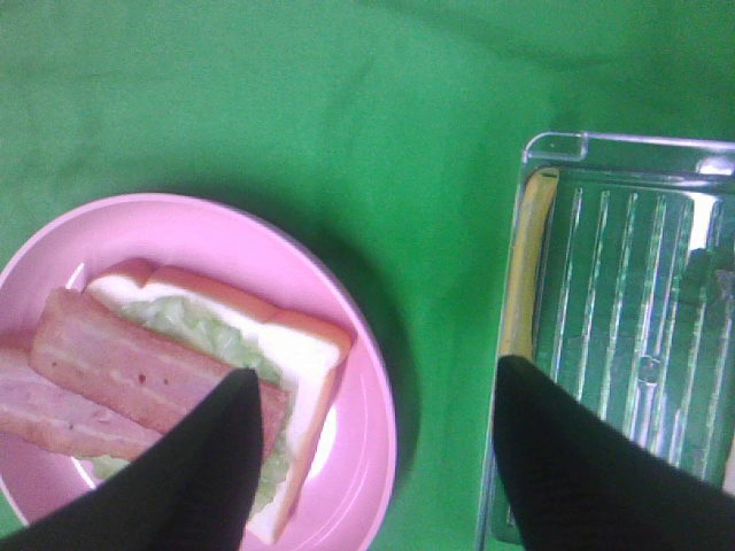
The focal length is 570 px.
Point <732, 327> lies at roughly 250 millimetres from the camera.
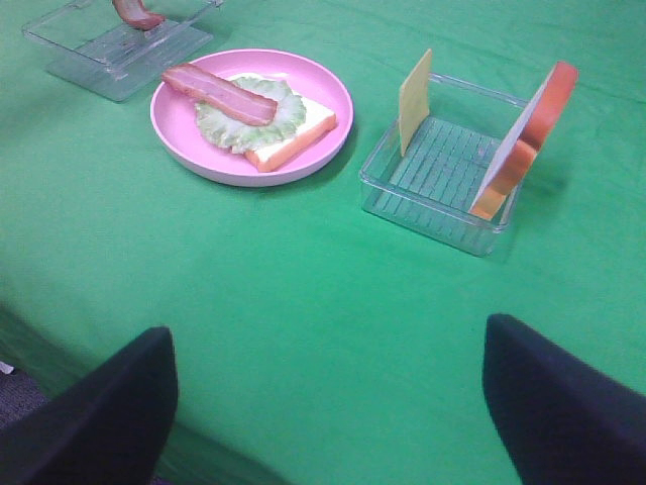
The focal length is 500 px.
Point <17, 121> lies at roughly 522 millimetres from the camera.
